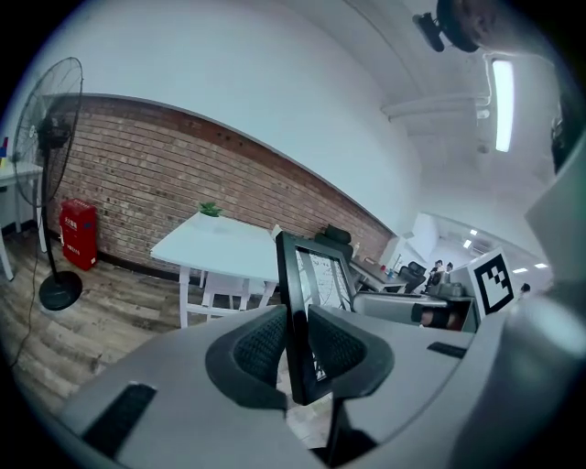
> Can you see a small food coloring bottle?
No
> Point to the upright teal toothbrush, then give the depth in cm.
This image doesn't seem to have an upright teal toothbrush in it.
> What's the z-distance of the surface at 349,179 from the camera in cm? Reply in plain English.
Around 143.4 centimeters.
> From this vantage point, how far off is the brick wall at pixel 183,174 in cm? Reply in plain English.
Roughly 87.6 centimeters.
